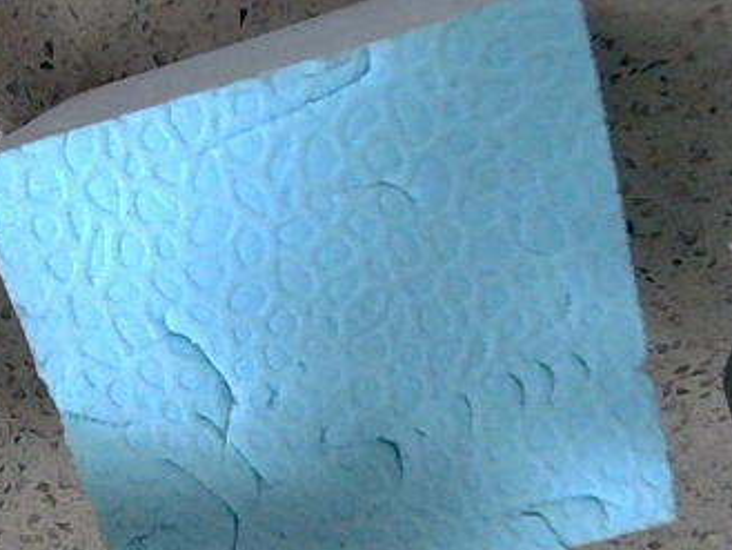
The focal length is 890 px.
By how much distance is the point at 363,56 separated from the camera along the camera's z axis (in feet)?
0.26

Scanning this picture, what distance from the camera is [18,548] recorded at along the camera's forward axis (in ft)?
0.49

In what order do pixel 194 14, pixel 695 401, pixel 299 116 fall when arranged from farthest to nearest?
1. pixel 695 401
2. pixel 194 14
3. pixel 299 116

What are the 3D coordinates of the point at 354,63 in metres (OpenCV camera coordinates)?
(-0.001, -0.019, 0.079)

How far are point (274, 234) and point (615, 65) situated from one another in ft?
0.28

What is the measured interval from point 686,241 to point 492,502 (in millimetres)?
80

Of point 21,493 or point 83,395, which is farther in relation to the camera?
point 21,493

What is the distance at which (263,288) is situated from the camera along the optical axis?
0.08m

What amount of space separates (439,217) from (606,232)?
16 millimetres

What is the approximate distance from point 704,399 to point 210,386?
110mm

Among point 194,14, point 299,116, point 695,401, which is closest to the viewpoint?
point 299,116

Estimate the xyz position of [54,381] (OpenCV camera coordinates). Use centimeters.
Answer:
(-3.0, 1.0, 8.4)

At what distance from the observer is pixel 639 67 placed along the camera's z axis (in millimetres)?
147

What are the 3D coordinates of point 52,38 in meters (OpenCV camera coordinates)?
(-0.048, -0.036, 0.128)

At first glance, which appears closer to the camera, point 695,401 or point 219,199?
point 219,199

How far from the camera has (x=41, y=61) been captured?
129 millimetres

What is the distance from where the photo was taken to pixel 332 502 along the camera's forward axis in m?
0.09

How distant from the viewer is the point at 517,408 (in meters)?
0.09

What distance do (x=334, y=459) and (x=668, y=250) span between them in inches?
3.48

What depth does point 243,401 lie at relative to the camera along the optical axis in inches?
3.42

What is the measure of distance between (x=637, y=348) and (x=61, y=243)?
0.06 metres

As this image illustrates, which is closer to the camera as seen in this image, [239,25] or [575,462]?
[575,462]

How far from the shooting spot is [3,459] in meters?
0.15
